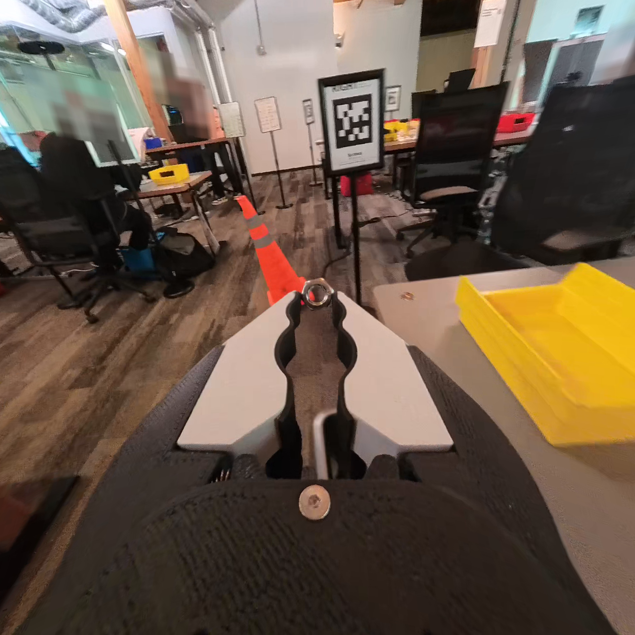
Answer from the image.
Tell me if the point at <585, 110> is nearer to the camera than 37 cm.
=> no
The point at <27, 221> and the point at <465, 517>: which is further from the camera? Tell me briefly.
=> That would be the point at <27, 221>.
How much distance separates the camera from the point at <74, 41>? No need to be exact. Tell me briefly.
=> I'd estimate 411 cm.
